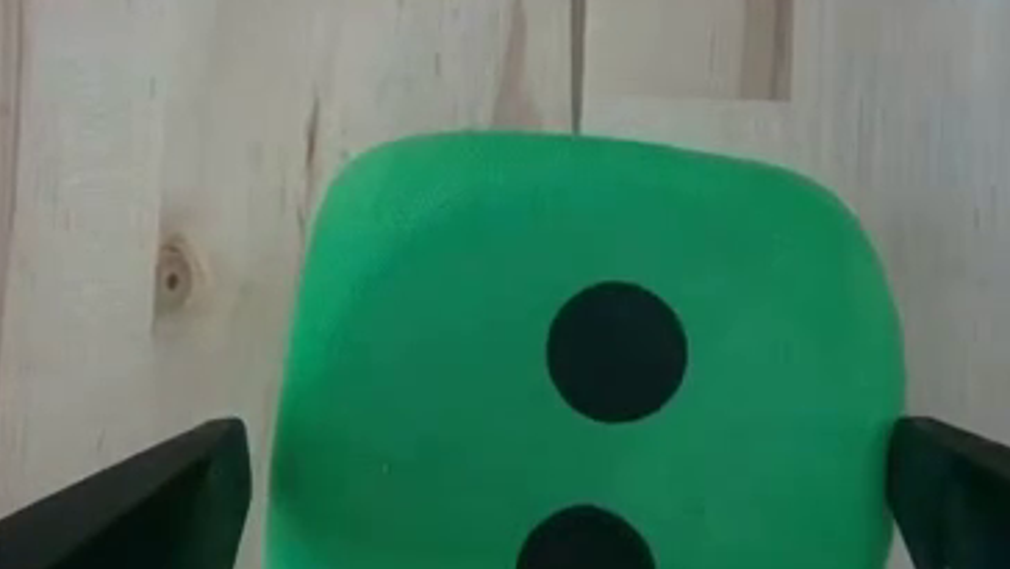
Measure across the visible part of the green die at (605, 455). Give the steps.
True span ≈ 7.3 cm
Edge pixels: (281, 414), (882, 490)
Apparent span = √((882 - 281)² + (490 - 414)²) = 606 px
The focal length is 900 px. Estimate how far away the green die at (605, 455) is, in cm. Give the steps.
Depth = focal length × true span / apparent span = 900 × 7.3 / 606 = 10.8 cm
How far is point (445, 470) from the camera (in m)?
0.107
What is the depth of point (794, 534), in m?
0.106
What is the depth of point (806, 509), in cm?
10.6
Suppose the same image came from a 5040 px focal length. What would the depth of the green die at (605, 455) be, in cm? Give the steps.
Depth = focal length × true span / apparent span = 5040 × 7.3 / 606 = 60.7 cm
